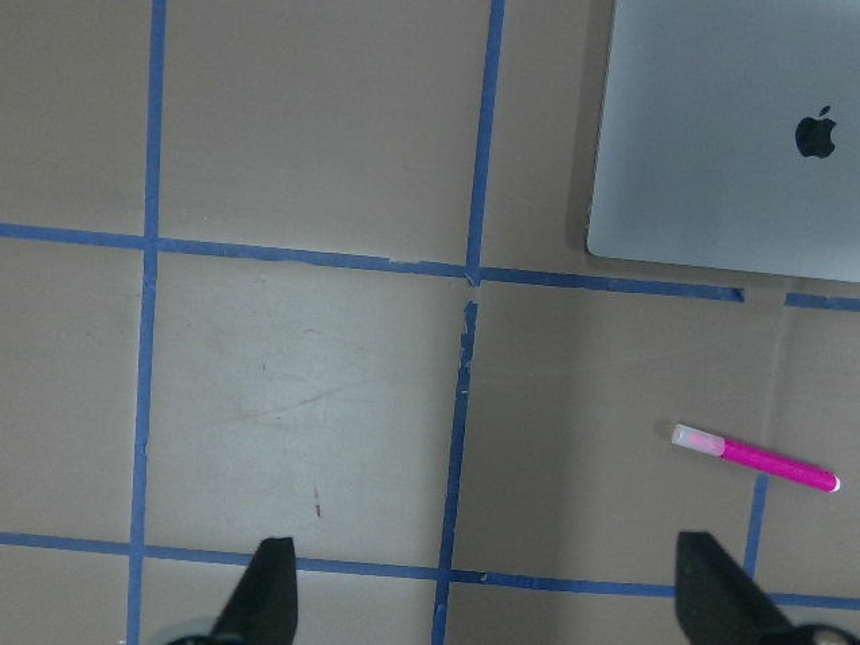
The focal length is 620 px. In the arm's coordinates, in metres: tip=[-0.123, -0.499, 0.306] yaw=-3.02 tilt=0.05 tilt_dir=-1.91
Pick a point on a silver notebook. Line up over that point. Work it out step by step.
Silver notebook: at (730, 144)
Where the gripper would land: (444, 371)
Gap right in the image ≈ 0.210 m
Gap up in the image ≈ 0.164 m
Image right, in the arm's axes = (cos(yaw), sin(yaw)) = (cos(-3.02), sin(-3.02)) = (-0.993, -0.121)
Image up, in the arm's axes = (-sin(yaw), cos(yaw)) = (0.121, -0.993)
Move = gap right × image right + gap up × image up = 0.210 × (-0.993, -0.121) + 0.164 × (0.121, -0.993) = (-0.189, -0.188) m
New position = tip + move = (-0.123, -0.499) + (-0.189, -0.188) = (-0.312, -0.687) m
Distance to move = √((-0.189)² + (-0.188)²) = 0.267 m
Lined up before moving (within 0.02 m)? 0.267 ≥ 0.02, so no
